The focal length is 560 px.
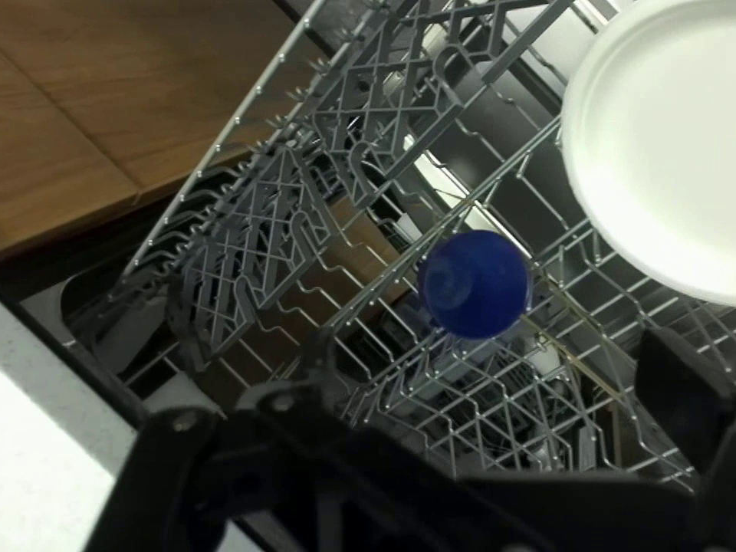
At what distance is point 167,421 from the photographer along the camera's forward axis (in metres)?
0.107

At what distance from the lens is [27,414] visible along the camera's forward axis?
1.001ft

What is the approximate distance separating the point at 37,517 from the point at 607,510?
1.204ft

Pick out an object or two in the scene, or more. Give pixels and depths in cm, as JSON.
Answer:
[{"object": "white plate", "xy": [714, 153], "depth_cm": 29.6}, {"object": "cup", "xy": [474, 285], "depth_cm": 40.7}]

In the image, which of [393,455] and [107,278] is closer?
[393,455]

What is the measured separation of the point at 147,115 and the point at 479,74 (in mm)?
357

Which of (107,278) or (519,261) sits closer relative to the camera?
(519,261)

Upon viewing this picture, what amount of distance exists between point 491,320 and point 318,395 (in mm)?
297

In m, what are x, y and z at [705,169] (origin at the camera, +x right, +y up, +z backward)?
(0.183, 0.058, -0.304)

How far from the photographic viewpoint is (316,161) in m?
0.379

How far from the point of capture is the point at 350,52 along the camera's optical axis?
348 millimetres

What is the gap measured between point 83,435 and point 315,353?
0.231m

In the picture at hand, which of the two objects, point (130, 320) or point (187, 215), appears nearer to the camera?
point (187, 215)

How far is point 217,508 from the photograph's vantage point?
0.360ft

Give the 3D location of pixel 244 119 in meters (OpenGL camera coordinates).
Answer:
(-0.074, 0.093, -0.336)

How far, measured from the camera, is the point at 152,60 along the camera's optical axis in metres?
0.609

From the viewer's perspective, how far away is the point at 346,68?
351 millimetres

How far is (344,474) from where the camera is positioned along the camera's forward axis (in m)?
0.088
